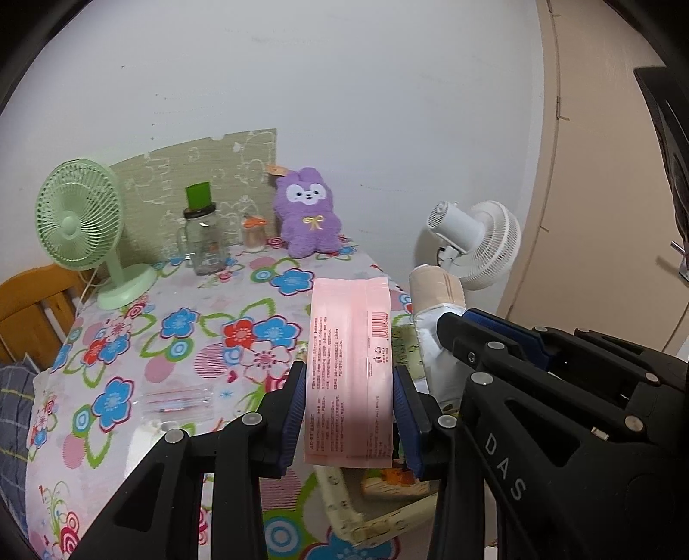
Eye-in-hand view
- Which of the floral table at <181, 302> and point <458, 121> is at the greater distance from the camera?
- point <458, 121>
- please estimate depth for point <452, 228>
A rough figure will do.
- 65 centimeters
- Point <455, 154> is how far from the camera? A rough figure will do.
- 71 centimeters
- the depth at point <344, 518>? A rough figure will do.
- 11 centimeters
- So which is further, point <557, 213> or point <317, 495>?
- point <557, 213>
- Distance of point <452, 228> relative to the floral table at <181, 302>? A rough figure will do.
- 66 centimeters
- What's the as-the-crow-flies distance from point <557, 213> to point <344, 518>? A rough figure will do.
- 119 centimeters
